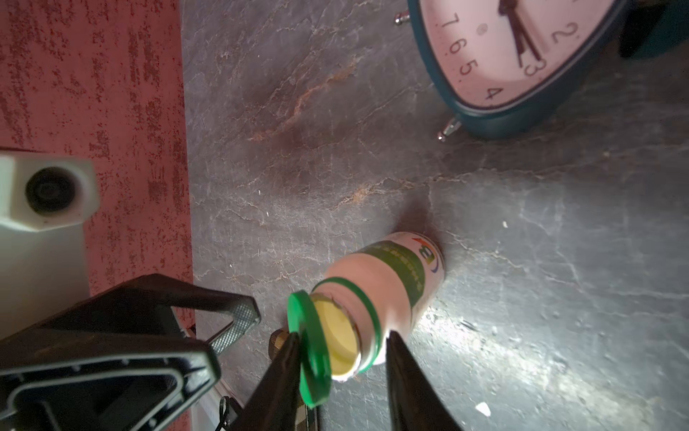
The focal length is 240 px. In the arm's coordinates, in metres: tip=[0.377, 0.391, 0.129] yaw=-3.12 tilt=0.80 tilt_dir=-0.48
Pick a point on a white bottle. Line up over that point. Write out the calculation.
White bottle: pixel (371, 297)
Going straight down, the gripper lands at: (337, 347)
Offset right in the picture ≈ 0.002 m
Offset up in the picture ≈ 0.013 m
Picture right, in the arm's axes = (cos(yaw), sin(yaw)) = (cos(-3.12), sin(-3.12)) = (-1.000, -0.022)
Picture up, in the arm's axes = (-sin(yaw), cos(yaw)) = (0.022, -1.000)
Move = offset right × picture right + offset up × picture up = 0.002 × (-1.000, -0.022) + 0.013 × (0.022, -1.000) = (-0.002, -0.013) m
New position = tip + move = (0.377, 0.391) + (-0.002, -0.013) = (0.375, 0.378) m
Length of the move = √((-0.002)² + (-0.013)²) = 0.013 m
Lined up before the move (within 0.02 m)? 0.013 < 0.02, so yes
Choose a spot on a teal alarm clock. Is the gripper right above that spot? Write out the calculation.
Teal alarm clock: pixel (508, 54)
Going straight down, the gripper lands at: (337, 347)
Offset right in the picture ≈ 0.039 m
Offset up in the picture ≈ 0.110 m
Picture right, in the arm's axes = (cos(yaw), sin(yaw)) = (cos(-3.12), sin(-3.12)) = (-1.000, -0.022)
Picture up, in the arm's axes = (-sin(yaw), cos(yaw)) = (0.022, -1.000)
Move = offset right × picture right + offset up × picture up = 0.039 × (-1.000, -0.022) + 0.110 × (0.022, -1.000) = (-0.037, -0.111) m
New position = tip + move = (0.377, 0.391) + (-0.037, -0.111) = (0.340, 0.280) m
Length of the move = √((-0.037)² + (-0.111)²) = 0.117 m
Lined up (within 0.02 m)? 0.117 ≥ 0.02, so no
